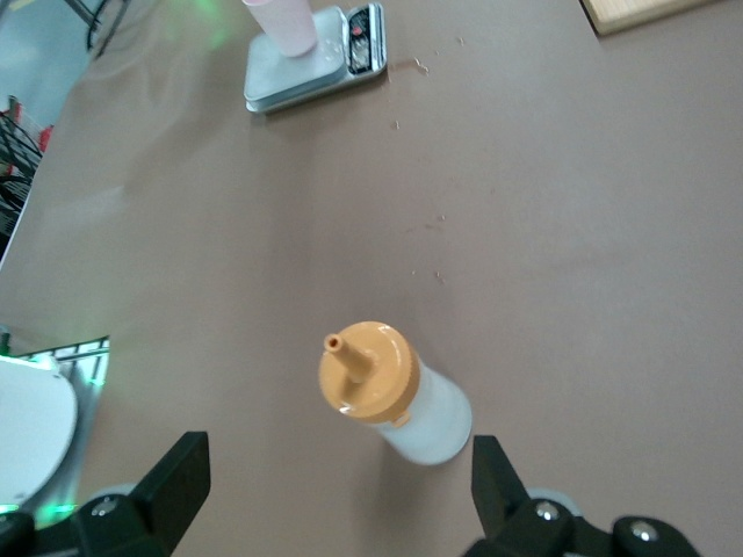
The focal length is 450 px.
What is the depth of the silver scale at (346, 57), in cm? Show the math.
True size ~ 19.7 cm
Edges: (247, 77), (385, 32)
Size in the image = sqrt((385 - 247)**2 + (77 - 32)**2) = 145 px
Depth = focal length * true size / size in the image = 450 * 19.7 / 145 = 61.1 cm
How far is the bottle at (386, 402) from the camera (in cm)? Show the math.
True size ~ 4.4 cm
Edges: (370, 426), (418, 358)
Size in the image = sqrt((418 - 370)**2 + (426 - 358)**2) = 83 px
Depth = focal length * true size / size in the image = 450 * 4.4 / 83 = 23.9 cm
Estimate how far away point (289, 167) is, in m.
0.563
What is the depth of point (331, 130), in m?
0.568
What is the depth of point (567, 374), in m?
0.350
